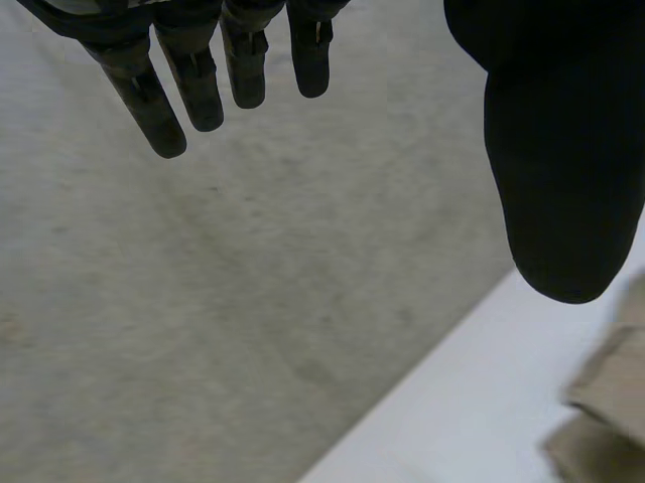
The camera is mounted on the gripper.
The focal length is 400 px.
Tell me the distance from the viewpoint to pixel [247, 270]. Use centimetres. 61.1 cm
What's the camera depth reading for pixel [51, 89] (centimetres)? 58.7 cm
does the camera sit more than 100 cm from pixel [298, 416] no
Looking at this photo, what's the depth of pixel [450, 268] (centimetres)? 71.0 cm
dist pixel [450, 268] to pixel [298, 416] (centimetres)? 36.3 cm
Report the depth value at pixel [295, 167]. Use centimetres. 67.0 cm
distance from camera to pixel [26, 93] (centimetres)? 57.6 cm
Camera-to-pixel [71, 132] range (centimetres)? 58.2 cm
